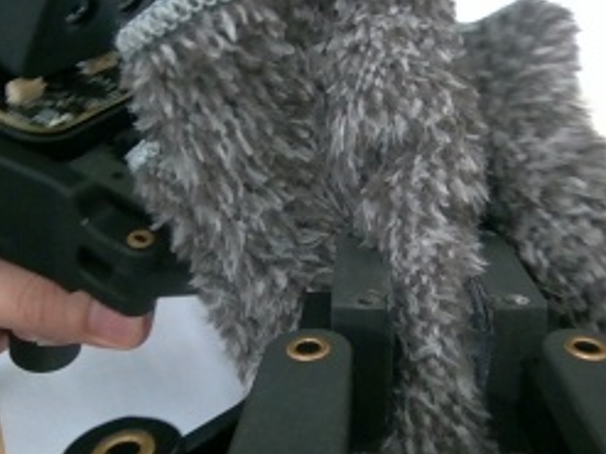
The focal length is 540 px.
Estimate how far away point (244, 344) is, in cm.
10.2
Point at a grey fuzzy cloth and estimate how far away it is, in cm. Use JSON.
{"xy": [344, 116], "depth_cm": 9.3}
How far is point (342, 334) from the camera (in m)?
0.077
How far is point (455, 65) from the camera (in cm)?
9.3
